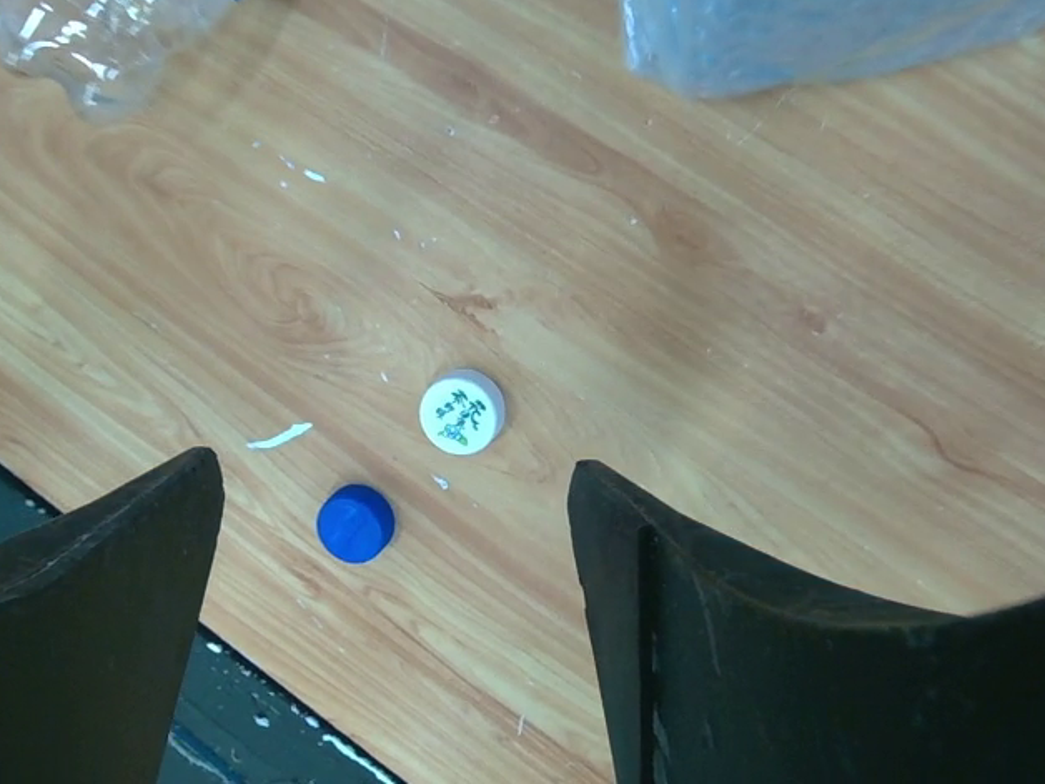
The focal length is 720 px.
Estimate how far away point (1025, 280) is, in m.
0.202
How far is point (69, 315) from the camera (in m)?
0.319
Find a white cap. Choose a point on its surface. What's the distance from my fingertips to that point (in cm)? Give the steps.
Where the fingertips would meet: pixel (391, 467), depth ≈ 14.9 cm
White cap: pixel (465, 401), depth ≈ 25.5 cm
Forward = object depth − fingertip depth = 25.5 − 14.9 = 10.6 cm
Right of the fingertips ≈ 2.2 cm
Down from the fingertips ≈ -1.0 cm
Total distance = √(forward² + right² + down²) = √(10.6² + 2.2² + (-1.0)²) = 10.9 cm
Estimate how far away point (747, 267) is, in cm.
22.4
